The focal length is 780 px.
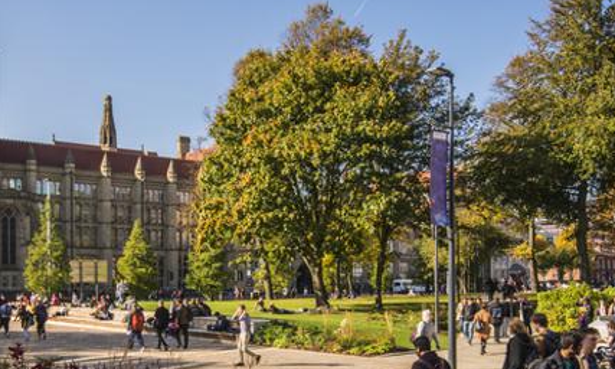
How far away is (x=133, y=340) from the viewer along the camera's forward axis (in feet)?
82.8

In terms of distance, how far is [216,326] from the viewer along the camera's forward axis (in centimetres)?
3122

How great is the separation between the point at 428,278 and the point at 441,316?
4245 centimetres

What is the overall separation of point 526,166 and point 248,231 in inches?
574

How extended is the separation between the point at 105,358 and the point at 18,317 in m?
18.4

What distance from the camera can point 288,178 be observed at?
114ft

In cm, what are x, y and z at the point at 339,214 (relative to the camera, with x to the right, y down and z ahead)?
(143, 136, 3591)

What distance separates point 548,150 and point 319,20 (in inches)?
611

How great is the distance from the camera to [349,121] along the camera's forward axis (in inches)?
1336

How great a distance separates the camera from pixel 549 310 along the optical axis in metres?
30.9

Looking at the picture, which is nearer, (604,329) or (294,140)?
(604,329)

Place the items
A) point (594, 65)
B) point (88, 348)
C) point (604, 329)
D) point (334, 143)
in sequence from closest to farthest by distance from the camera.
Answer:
point (604, 329) < point (88, 348) < point (334, 143) < point (594, 65)

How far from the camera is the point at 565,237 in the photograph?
6439 cm

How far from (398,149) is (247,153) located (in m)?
6.84

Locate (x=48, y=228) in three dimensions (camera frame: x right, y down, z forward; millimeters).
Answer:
(-24268, 4087, 71615)

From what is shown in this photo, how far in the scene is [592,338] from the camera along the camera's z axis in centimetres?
1124

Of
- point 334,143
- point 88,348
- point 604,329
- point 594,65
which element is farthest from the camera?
point 594,65

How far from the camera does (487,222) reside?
64.0 metres

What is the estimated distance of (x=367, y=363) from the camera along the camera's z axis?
21.5 metres

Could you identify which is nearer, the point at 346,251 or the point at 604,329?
the point at 604,329

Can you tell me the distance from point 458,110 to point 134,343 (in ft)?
76.3

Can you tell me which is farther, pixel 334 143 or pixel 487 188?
pixel 487 188

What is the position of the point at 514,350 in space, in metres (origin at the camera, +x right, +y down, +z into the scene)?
(3.19, 2.57, 12.25)
